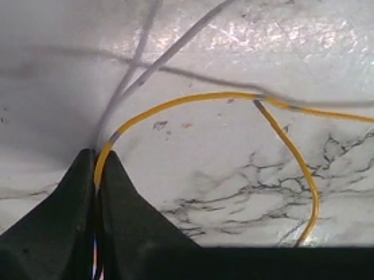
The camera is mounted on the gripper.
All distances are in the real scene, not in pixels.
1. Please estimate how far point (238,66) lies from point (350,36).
3.1 cm
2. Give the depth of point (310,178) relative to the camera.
18.1 cm
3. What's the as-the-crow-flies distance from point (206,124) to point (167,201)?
3.2 cm
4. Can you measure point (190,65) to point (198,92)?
1.0 cm
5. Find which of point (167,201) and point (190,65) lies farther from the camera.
Point (167,201)
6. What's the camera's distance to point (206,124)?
15.2 cm
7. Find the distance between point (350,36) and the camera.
14.5 cm
